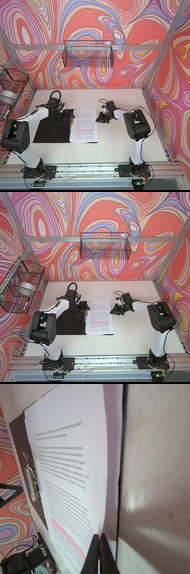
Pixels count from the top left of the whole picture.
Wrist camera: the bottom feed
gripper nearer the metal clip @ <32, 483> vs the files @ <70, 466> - The files.
